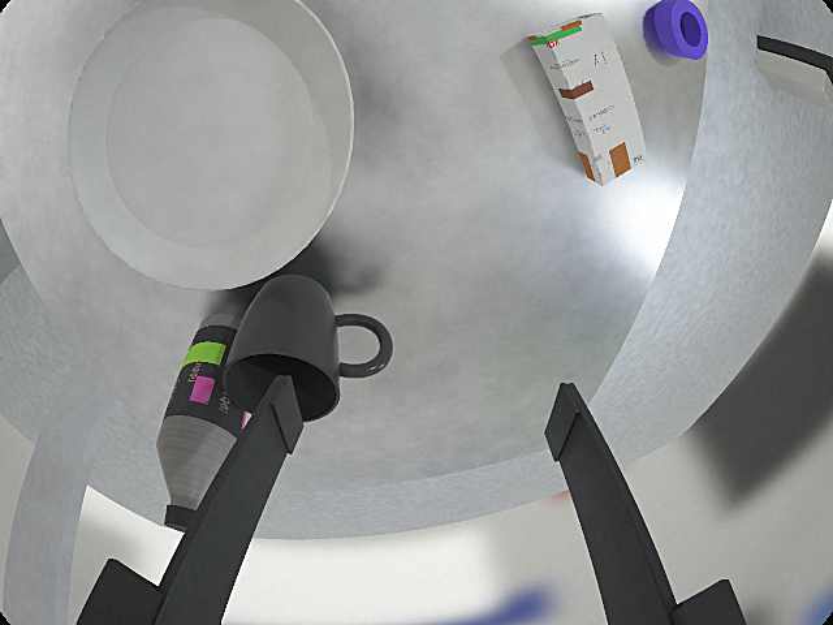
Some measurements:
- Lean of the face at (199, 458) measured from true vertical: 28°
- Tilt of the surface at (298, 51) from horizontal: 25°
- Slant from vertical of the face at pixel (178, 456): 29°
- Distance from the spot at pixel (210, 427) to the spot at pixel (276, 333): 3.3 inches
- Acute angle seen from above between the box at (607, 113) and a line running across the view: 56°
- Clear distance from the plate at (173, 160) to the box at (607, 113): 4.6 inches
